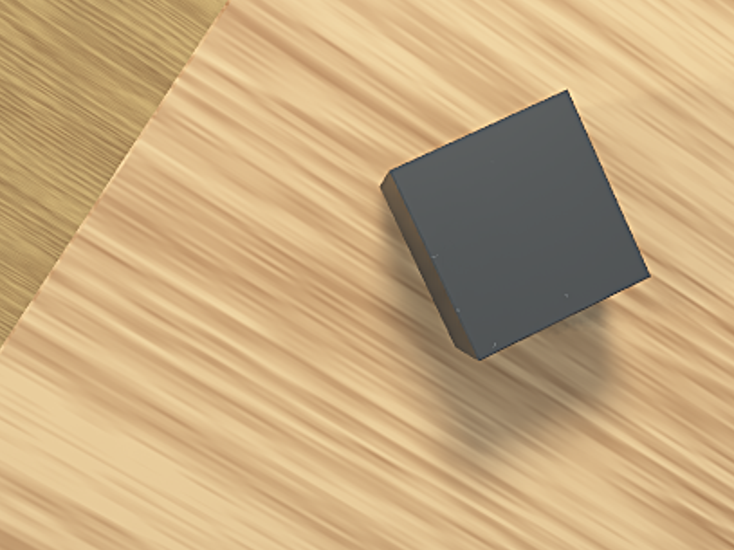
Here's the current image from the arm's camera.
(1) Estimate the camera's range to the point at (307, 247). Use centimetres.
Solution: 41.9
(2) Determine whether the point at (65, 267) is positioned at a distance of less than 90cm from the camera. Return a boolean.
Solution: true
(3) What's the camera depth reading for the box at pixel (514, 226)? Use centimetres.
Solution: 35.4
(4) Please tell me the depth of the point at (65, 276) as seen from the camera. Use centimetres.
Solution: 41.5
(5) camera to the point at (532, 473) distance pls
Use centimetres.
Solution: 42.4
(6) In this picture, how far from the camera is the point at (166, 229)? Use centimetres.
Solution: 41.7
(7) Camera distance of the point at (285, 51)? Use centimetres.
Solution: 41.9
